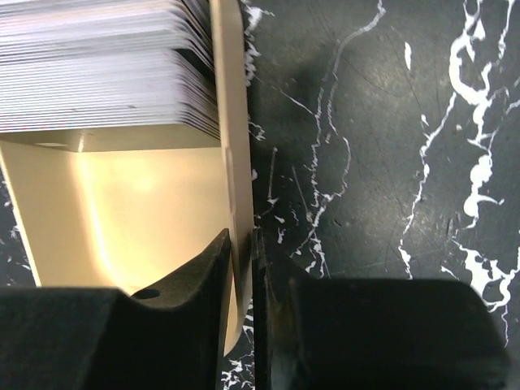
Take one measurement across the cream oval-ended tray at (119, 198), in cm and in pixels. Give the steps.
Actual size ≈ 10.5 cm
Opposite edges: (5, 176), (250, 176)
Size in the image = 250 − 5 = 245 px
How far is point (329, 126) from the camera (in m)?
0.147
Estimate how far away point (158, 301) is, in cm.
4.0
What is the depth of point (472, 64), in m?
0.129
